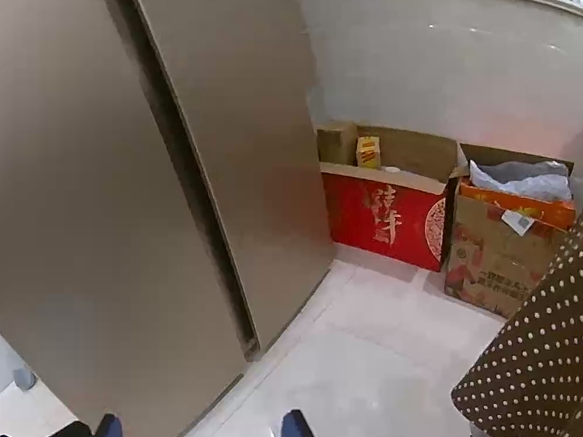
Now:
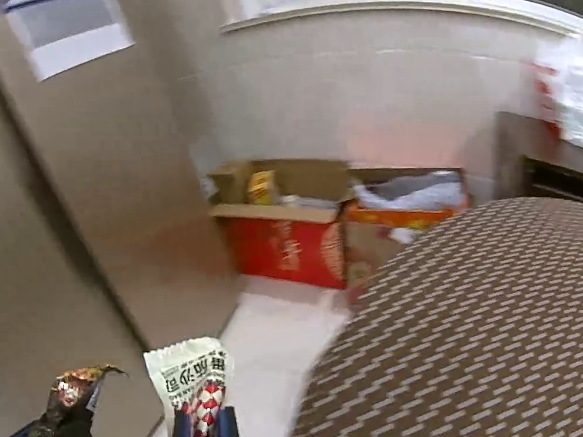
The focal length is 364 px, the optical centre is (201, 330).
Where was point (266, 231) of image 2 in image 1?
[370, 196]
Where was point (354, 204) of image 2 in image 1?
[465, 180]
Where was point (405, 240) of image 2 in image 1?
[514, 225]
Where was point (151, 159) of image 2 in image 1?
[270, 93]
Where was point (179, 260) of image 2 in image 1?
[285, 207]
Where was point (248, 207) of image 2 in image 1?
[353, 168]
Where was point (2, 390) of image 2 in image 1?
[78, 312]
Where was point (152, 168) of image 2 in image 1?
[270, 103]
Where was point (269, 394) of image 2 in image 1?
[360, 367]
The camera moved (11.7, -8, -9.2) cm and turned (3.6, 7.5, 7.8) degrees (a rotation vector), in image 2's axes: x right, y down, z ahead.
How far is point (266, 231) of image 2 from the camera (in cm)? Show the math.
Match in image 1: (370, 196)
Lens distortion: too large to triangulate
Depth ≈ 117.8 cm
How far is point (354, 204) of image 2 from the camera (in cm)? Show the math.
Match in image 1: (465, 180)
Lens distortion: too large to triangulate
Depth ≈ 94.1 cm
